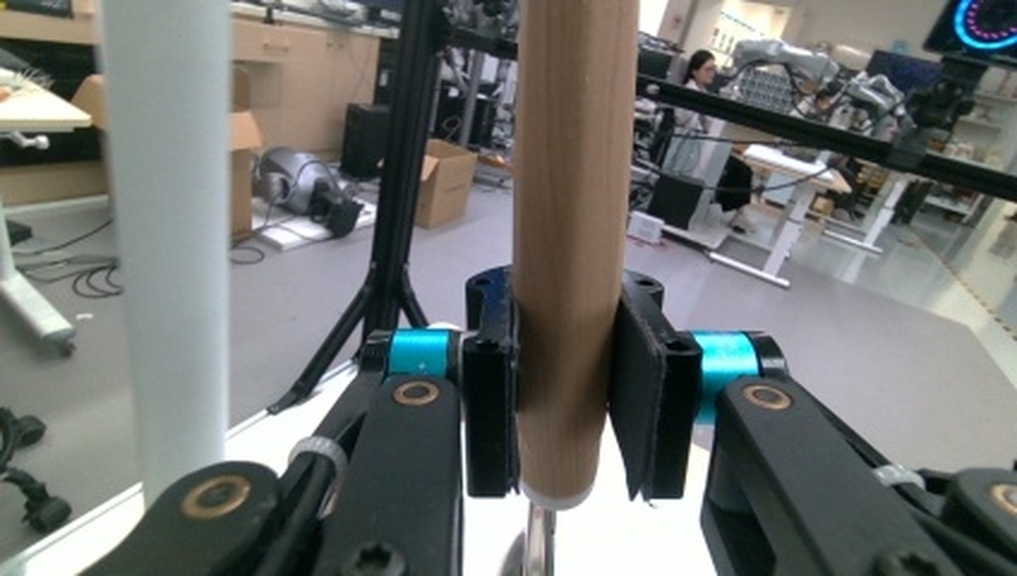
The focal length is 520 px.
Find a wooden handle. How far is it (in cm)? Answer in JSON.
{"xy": [576, 42], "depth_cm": 7.9}
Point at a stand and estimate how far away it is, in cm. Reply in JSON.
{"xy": [387, 296], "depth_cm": 145.6}
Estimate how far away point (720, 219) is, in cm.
399.0
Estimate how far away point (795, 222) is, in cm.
307.6
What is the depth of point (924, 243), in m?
4.76
